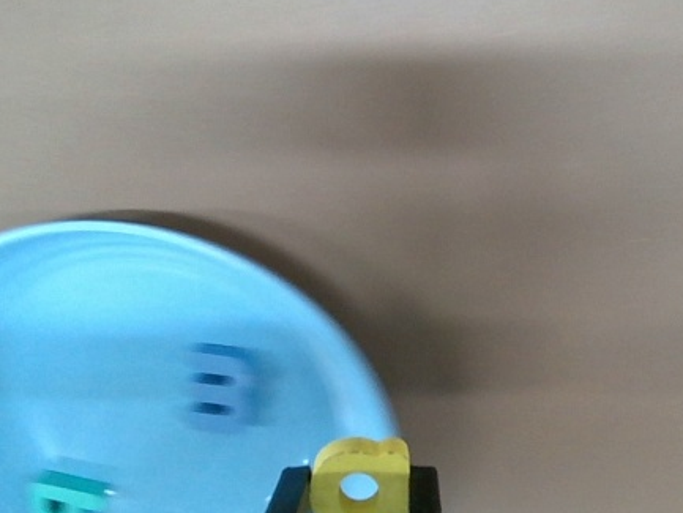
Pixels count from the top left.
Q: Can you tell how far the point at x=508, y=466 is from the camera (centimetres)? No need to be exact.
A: 25cm
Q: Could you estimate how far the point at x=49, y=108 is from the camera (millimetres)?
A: 218mm
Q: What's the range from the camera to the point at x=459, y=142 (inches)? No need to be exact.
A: 8in
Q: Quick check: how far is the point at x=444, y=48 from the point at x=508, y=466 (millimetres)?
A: 172mm
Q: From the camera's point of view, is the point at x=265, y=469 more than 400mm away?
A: No
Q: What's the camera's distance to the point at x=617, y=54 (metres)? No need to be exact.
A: 0.19m
